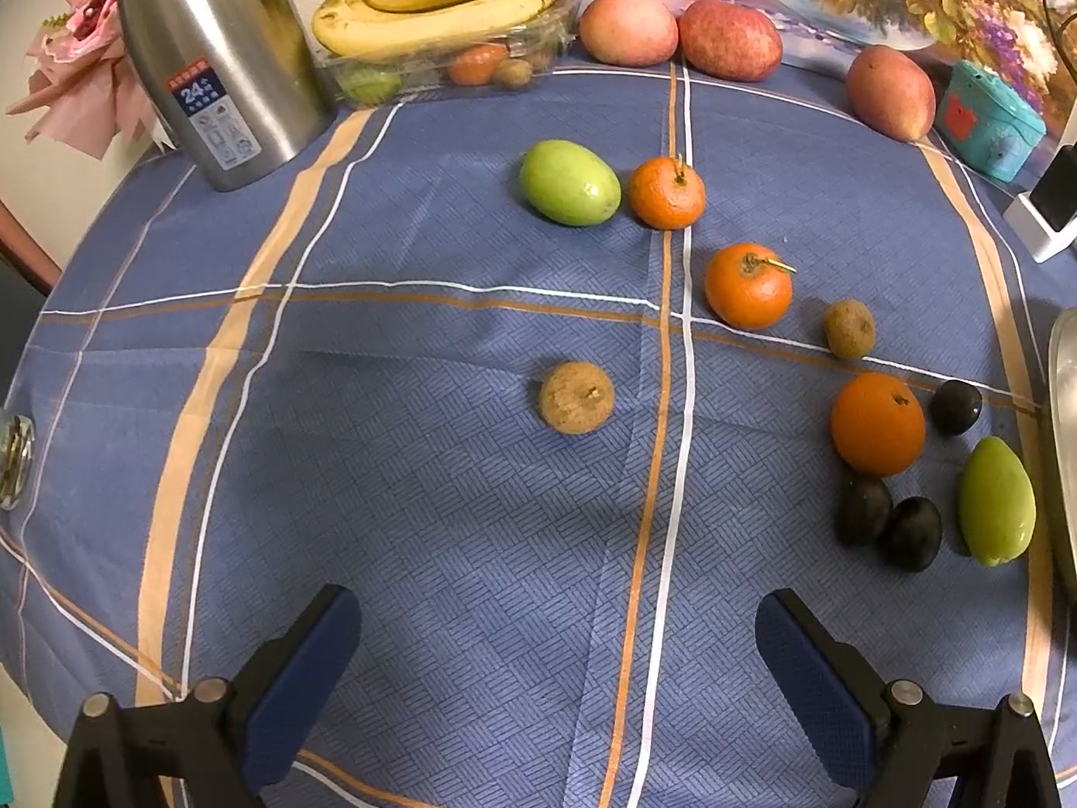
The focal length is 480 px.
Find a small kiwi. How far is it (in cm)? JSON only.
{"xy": [577, 395], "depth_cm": 16.2}
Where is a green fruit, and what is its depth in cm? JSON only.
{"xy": [569, 185], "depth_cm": 18.8}
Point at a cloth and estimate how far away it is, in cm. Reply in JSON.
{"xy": [276, 388], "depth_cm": 19.6}
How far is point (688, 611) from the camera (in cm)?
15.3
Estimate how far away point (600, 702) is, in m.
0.14
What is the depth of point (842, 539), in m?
0.15
